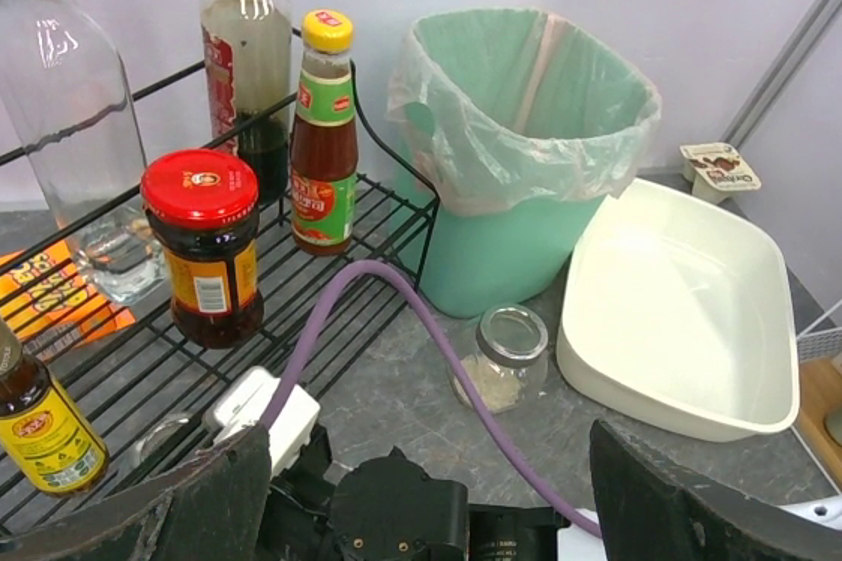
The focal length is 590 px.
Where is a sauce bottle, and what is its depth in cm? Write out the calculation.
Position in the image: (326, 135)
Opposite edges: (293, 132), (354, 132)
Span in the image = 354 - 293 = 61 px
Actual span ~ 4.5 cm
Depth = focal length * actual span / span in the image = 590 * 4.5 / 61 = 43.5 cm
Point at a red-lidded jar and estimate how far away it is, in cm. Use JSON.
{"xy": [198, 194], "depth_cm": 34.4}
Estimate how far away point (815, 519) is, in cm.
29.6
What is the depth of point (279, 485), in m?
0.36
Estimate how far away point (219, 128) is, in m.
0.47
